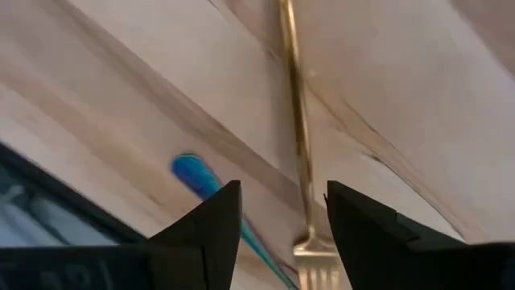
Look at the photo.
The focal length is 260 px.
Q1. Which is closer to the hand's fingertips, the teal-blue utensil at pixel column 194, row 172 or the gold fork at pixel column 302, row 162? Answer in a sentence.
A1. Comparing distances from the fingertips to the teal-blue utensil at pixel column 194, row 172 and to the gold fork at pixel column 302, row 162, the shorter one belongs to the gold fork.

